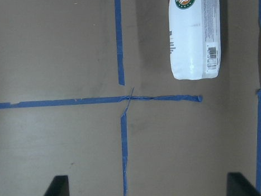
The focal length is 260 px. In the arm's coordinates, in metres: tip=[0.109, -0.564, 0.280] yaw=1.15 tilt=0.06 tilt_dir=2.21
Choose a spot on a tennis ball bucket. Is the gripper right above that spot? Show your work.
Tennis ball bucket: at (195, 19)
Going straight down, the gripper lands at: (130, 111)
Gap right in the image ~ 0.091 m
Gap up in the image ~ 0.138 m
Image right, in the arm's axes = (cos(yaw), sin(yaw)) = (cos(1.15), sin(1.15)) = (0.408, 0.913)
Image up, in the arm's axes = (-sin(yaw), cos(yaw)) = (-0.913, 0.408)
Move = gap right * image right + gap up * image up = 0.091 * (0.408, 0.913) + 0.138 * (-0.913, 0.408) = (-0.089, 0.139) m
Goal = tip + move = (0.109, -0.564) + (-0.089, 0.139) = (0.020, -0.425) m
Length of the move = sqrt((-0.089)**2 + 0.139**2) = 0.165 m
Lined up (within 0.02 m)? 0.165 >= 0.02, so no
